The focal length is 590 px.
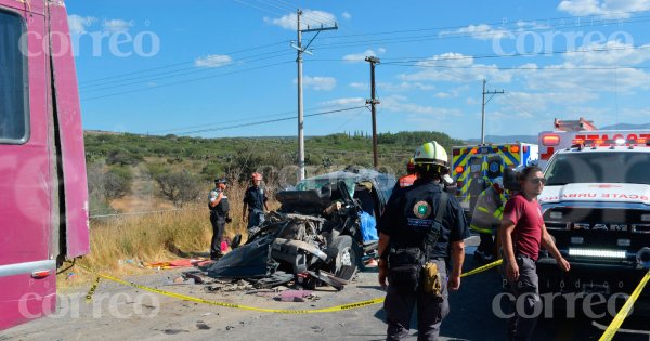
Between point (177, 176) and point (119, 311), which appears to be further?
point (177, 176)

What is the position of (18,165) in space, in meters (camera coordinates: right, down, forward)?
(-2.14, -0.04, 4.10)

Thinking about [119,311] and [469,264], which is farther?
[469,264]

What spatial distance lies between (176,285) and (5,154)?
5.55 metres

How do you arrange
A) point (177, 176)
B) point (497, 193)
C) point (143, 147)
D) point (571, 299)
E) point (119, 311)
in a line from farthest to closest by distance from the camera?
1. point (143, 147)
2. point (177, 176)
3. point (497, 193)
4. point (119, 311)
5. point (571, 299)

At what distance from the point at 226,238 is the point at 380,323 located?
7.32 m

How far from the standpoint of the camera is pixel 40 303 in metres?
4.25

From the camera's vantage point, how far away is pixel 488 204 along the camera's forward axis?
932 centimetres

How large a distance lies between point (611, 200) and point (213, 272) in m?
5.93

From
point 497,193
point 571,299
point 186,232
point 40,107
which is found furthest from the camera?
point 186,232

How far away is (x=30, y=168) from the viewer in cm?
418

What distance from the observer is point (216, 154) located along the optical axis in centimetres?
5175

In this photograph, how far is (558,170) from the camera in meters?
8.14

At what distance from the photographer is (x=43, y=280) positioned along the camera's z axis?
4273 mm

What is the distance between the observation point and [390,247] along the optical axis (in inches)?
178

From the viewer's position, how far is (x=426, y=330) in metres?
4.44

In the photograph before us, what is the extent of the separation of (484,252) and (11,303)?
7715 millimetres

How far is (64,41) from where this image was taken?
4.57 metres

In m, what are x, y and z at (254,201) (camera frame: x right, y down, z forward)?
(-1.52, 0.67, 12.58)

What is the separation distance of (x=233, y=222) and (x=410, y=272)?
1073cm

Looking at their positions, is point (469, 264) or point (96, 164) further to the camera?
point (96, 164)

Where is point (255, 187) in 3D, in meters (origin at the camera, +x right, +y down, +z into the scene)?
(-1.50, 0.37, 12.60)

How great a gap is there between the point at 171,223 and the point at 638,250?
9401 mm
